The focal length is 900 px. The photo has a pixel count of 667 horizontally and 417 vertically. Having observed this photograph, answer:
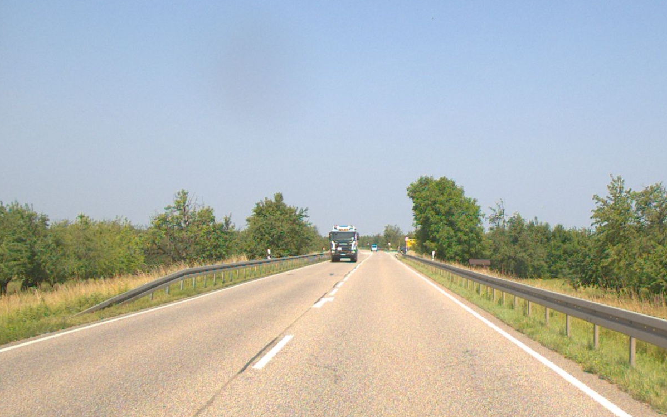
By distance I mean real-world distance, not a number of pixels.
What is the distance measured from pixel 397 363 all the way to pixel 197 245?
52547mm

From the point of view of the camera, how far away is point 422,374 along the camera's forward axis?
10677mm

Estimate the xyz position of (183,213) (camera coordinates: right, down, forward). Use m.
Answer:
(-8.72, 0.30, 53.36)

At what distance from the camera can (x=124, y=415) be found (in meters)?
8.24

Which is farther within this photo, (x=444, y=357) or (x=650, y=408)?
(x=444, y=357)

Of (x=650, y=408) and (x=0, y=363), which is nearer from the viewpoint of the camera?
(x=650, y=408)

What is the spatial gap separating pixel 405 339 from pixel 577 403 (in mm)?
6117

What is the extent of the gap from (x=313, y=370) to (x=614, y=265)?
204 feet

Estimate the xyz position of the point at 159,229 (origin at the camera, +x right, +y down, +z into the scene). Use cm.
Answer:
(-985, 115, 5201)

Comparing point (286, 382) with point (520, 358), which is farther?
point (520, 358)

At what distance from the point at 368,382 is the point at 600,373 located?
299 cm

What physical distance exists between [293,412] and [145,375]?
299 cm

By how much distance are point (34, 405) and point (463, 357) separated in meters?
5.88

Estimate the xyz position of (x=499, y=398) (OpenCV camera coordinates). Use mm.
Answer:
(1693, 1850, 9033)

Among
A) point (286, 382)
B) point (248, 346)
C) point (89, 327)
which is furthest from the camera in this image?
point (89, 327)

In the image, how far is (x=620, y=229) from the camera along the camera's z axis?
6893 cm

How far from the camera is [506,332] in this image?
1626 cm

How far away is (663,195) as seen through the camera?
2719 inches

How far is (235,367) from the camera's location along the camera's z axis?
11.2 m

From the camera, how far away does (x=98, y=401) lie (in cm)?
891

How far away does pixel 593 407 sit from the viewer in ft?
28.1

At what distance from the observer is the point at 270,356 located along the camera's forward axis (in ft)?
40.5

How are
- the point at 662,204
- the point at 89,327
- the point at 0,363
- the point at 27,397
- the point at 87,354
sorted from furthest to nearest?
1. the point at 662,204
2. the point at 89,327
3. the point at 87,354
4. the point at 0,363
5. the point at 27,397
